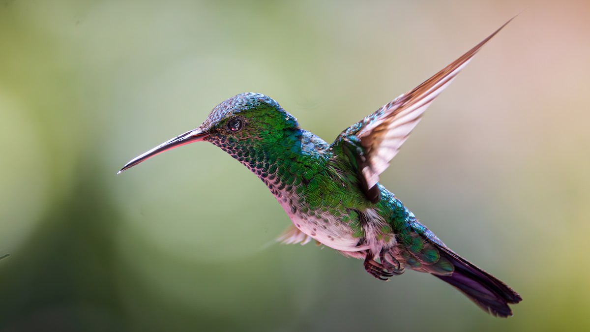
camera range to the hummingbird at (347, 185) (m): 0.152
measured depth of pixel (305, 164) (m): 0.149
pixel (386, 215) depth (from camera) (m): 0.160
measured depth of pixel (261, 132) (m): 0.144
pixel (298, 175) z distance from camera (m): 0.148
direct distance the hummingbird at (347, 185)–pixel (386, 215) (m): 0.015
